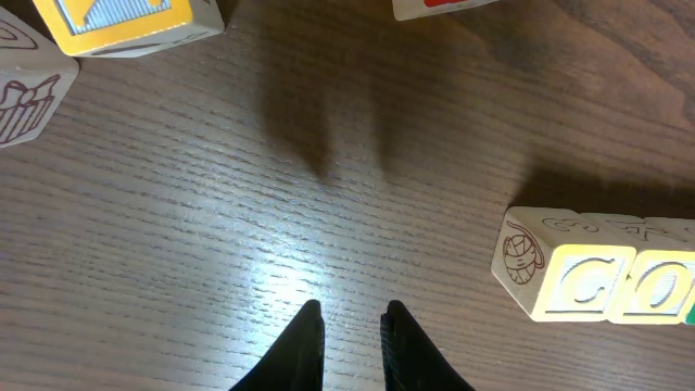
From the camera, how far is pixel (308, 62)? Approximately 11.0cm.
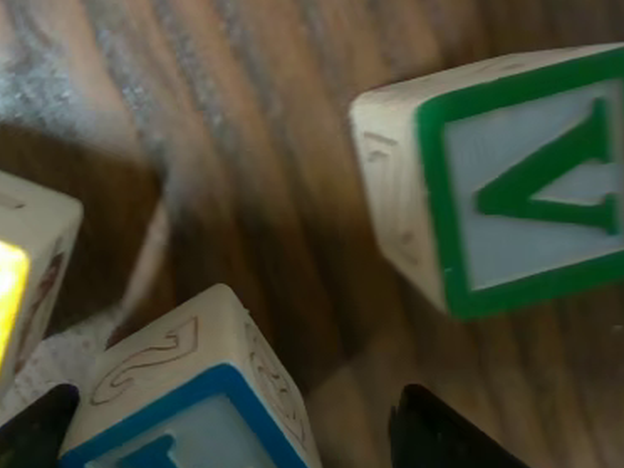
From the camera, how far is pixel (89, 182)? Approximately 9.2cm.
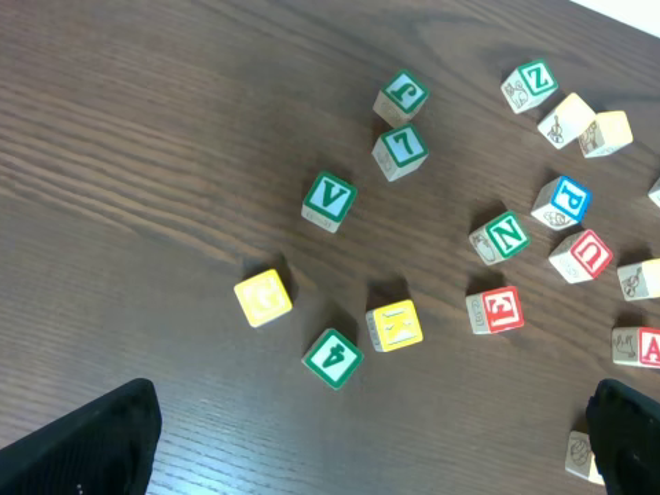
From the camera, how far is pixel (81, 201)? Approximately 33.5cm.
